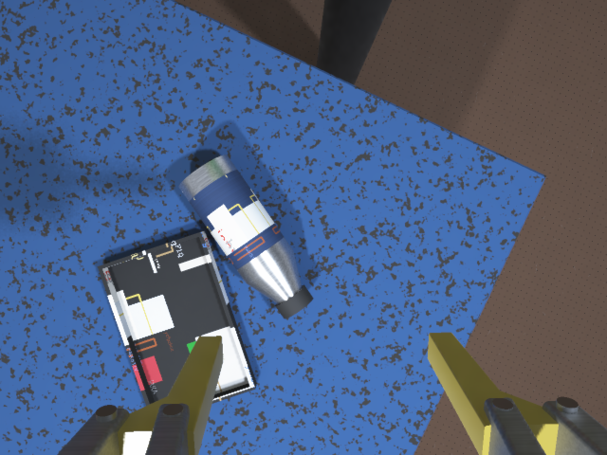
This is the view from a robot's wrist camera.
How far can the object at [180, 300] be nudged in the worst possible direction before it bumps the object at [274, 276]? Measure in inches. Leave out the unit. 0.4
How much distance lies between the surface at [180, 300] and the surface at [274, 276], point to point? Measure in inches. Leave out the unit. 3.8
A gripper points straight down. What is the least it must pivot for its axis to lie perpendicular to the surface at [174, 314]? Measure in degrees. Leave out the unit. 0
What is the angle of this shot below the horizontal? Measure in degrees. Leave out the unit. 88
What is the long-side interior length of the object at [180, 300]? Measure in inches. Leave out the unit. 5.3
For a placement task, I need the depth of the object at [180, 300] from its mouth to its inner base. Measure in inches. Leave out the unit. 0.5
